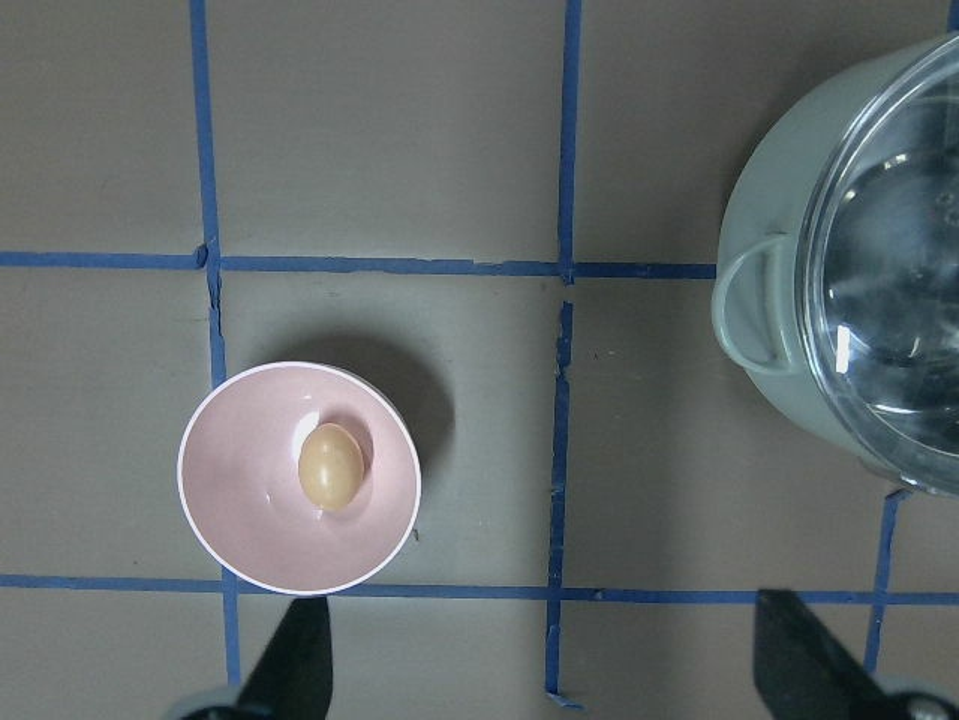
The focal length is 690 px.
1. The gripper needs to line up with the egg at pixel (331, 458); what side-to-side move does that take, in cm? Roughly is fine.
It's 11 centimetres left.
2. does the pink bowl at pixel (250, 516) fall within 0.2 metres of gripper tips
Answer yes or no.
No.
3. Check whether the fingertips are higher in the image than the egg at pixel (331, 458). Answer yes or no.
No.
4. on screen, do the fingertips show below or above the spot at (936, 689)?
In the image, the fingertips are above the spot at (936, 689).
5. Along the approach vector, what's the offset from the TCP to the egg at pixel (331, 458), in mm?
291 millimetres or so.
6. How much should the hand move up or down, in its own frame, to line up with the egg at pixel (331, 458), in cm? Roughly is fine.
The TCP, moving up or down in gripper coordinates to center on the egg at pixel (331, 458), needs to go 4 centimetres down.
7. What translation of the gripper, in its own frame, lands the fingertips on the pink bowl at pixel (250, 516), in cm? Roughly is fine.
It's 17 centimetres left, 8 centimetres down and 30 centimetres forward in the gripper's frame.
